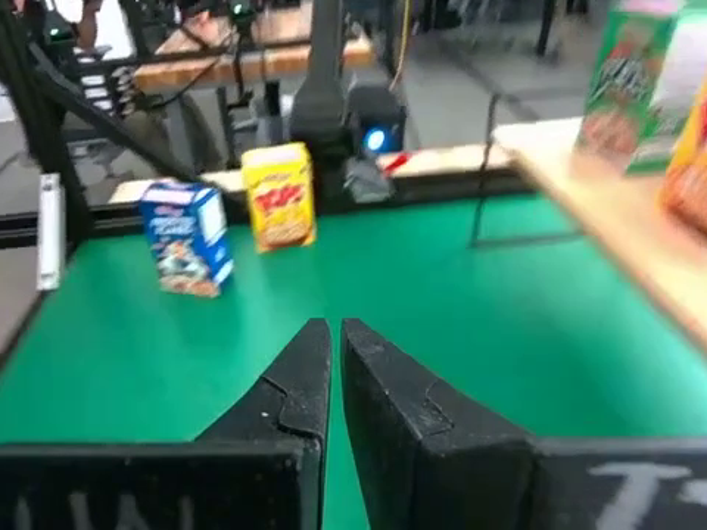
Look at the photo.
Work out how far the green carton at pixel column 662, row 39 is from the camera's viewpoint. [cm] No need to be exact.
about 33 cm
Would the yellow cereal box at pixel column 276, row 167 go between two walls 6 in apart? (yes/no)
yes
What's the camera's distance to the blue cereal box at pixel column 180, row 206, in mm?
about 489 mm
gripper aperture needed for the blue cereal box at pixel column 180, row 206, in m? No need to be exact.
about 0.09 m
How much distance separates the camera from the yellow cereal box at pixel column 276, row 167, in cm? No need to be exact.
about 55 cm
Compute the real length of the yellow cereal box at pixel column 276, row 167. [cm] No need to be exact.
about 12 cm
